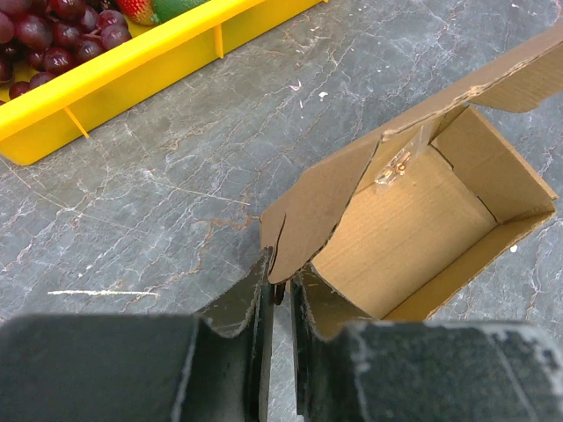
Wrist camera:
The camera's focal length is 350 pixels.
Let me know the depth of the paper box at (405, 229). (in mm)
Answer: About 270 mm.
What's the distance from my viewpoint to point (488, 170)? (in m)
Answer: About 0.263 m.
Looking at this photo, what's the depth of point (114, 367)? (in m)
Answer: About 0.031 m.
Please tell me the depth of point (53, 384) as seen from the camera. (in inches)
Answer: About 1.2 in.
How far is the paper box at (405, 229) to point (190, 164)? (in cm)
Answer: About 17.3 cm.
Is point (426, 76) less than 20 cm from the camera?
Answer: No.
